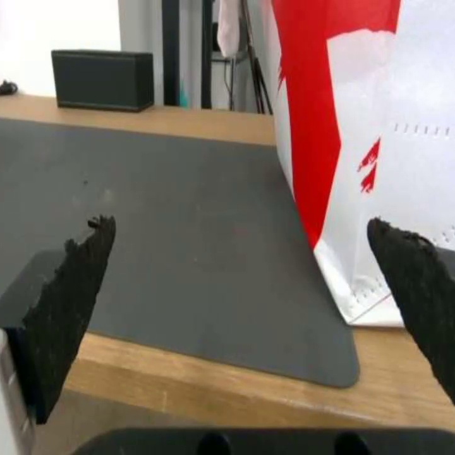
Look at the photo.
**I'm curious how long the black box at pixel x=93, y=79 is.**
9 inches

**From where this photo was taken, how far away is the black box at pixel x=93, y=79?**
28 inches

